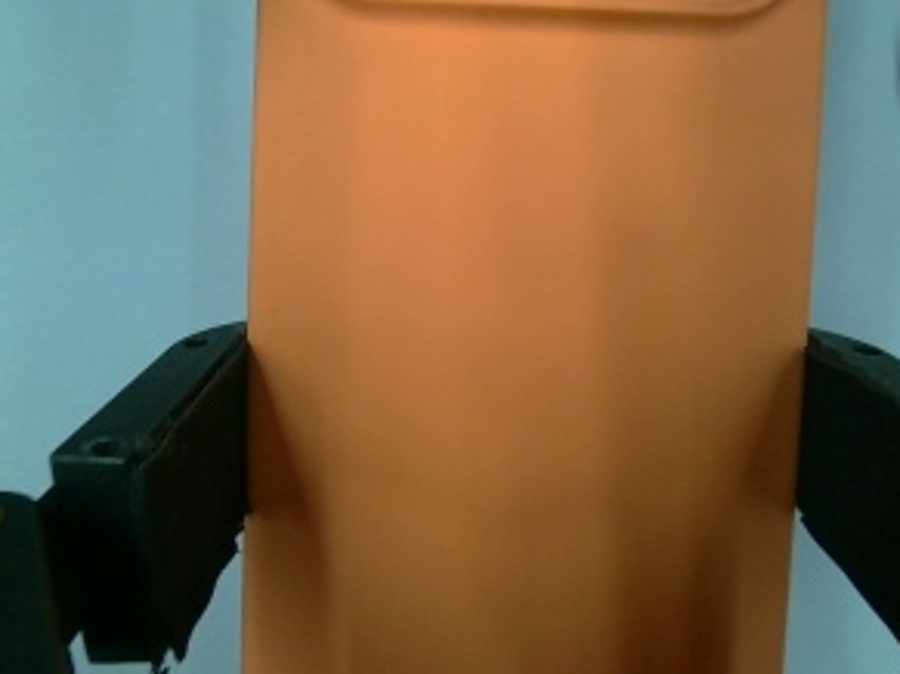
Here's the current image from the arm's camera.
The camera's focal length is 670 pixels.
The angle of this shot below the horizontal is 87°.
